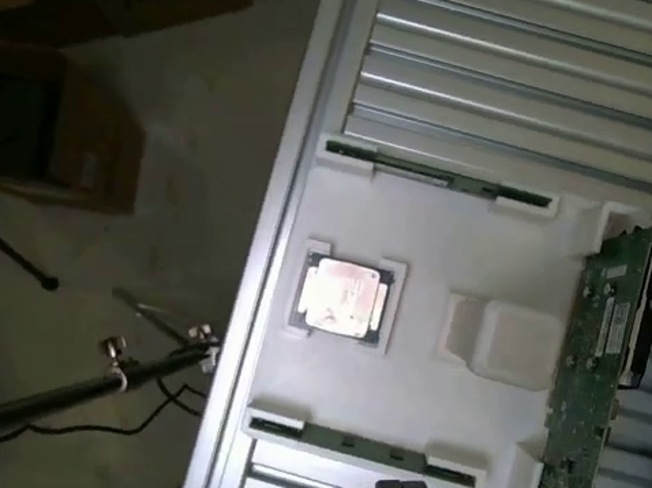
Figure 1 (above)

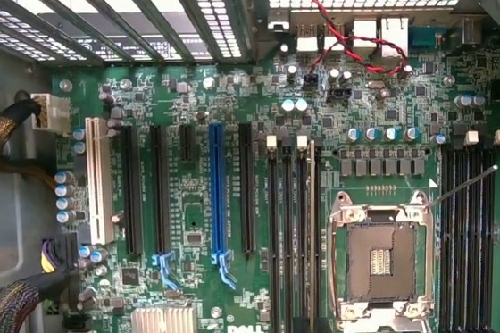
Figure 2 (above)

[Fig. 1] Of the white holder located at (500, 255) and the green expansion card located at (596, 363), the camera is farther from the white holder.
